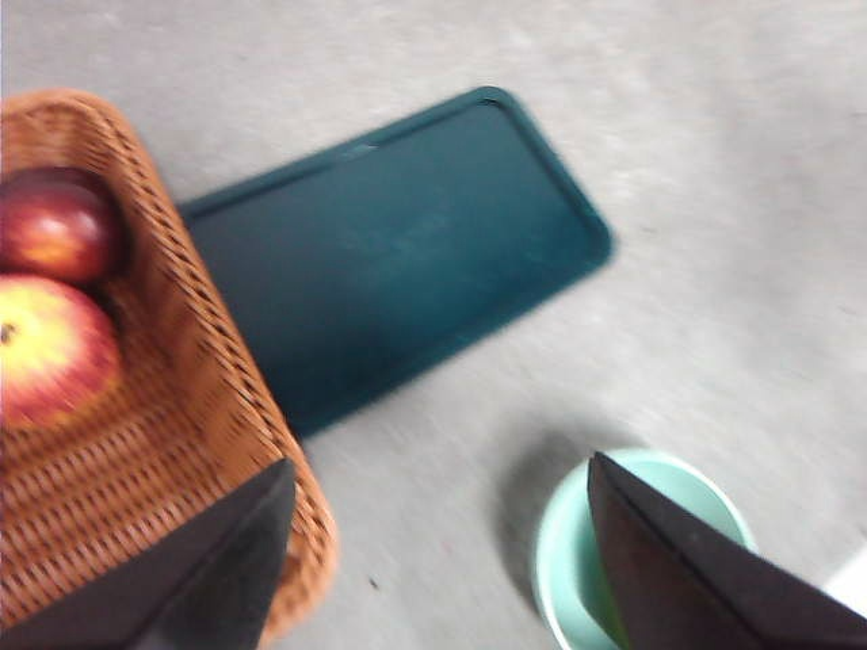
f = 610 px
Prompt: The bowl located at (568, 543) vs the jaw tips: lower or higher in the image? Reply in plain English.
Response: The bowl located at (568, 543) is lower in the image.

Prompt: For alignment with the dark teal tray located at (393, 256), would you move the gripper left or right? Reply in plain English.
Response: It's left for the dark teal tray located at (393, 256).

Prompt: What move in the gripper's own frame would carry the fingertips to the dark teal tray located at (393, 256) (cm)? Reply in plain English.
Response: Using the gripper's own axes, the move from the fingertips to the dark teal tray located at (393, 256) is 3.4cm to the left, 2.6cm down and 28.2cm forward.

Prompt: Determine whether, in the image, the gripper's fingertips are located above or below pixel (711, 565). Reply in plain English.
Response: The gripper's fingertips appear above pixel (711, 565) in the image.

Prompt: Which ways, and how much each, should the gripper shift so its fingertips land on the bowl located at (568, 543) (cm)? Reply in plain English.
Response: 7.1cm to the right, 17.3cm down and 18.6cm forward in the hand's frame.

